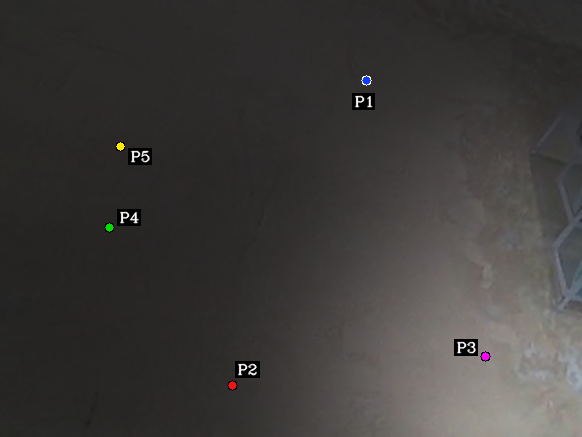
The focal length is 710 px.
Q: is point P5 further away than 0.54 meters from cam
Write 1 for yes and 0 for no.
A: 0
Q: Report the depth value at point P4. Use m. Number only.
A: 0.290
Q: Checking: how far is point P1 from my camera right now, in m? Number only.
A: 0.381
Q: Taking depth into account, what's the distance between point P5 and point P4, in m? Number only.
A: 0.041
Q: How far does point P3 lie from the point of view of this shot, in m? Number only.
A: 0.327
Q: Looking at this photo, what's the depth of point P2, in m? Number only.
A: 0.278
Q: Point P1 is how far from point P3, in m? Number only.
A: 0.155
